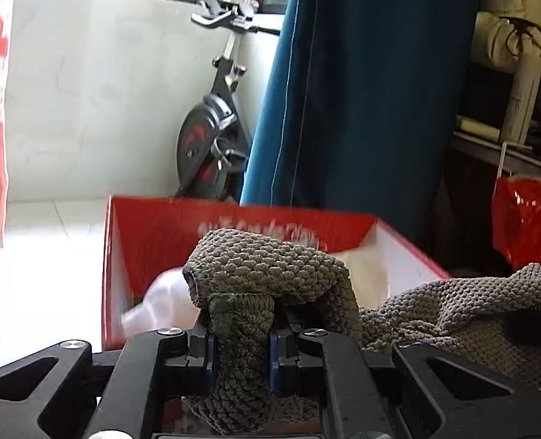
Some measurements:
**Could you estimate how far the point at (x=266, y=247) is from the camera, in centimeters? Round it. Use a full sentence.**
The depth of the point at (x=266, y=247) is 13 cm.

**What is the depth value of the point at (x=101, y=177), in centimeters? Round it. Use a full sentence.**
From where the picture was taken, the point at (x=101, y=177) is about 206 cm away.

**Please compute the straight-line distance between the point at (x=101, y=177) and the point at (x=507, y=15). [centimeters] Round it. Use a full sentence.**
From the point at (x=101, y=177) to the point at (x=507, y=15) it is 188 cm.

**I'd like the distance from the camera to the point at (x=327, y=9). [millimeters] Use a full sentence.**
Seen from the camera, the point at (x=327, y=9) lies at a depth of 536 mm.

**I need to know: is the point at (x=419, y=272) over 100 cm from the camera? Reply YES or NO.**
NO.

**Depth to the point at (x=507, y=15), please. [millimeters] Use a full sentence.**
Looking through the camera, the point at (x=507, y=15) is about 731 mm away.

